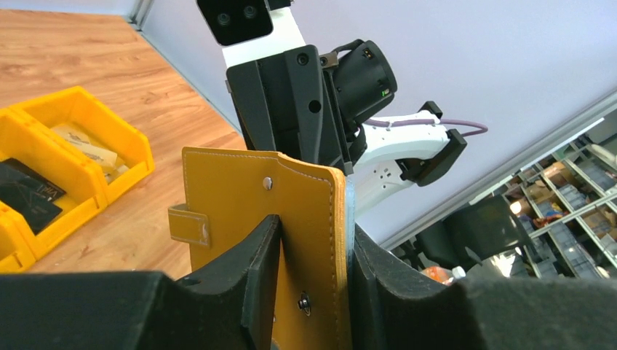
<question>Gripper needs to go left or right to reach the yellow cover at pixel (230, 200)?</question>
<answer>That's left.</answer>
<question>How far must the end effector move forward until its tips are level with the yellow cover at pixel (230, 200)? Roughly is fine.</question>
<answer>Around 1 cm to go.</answer>
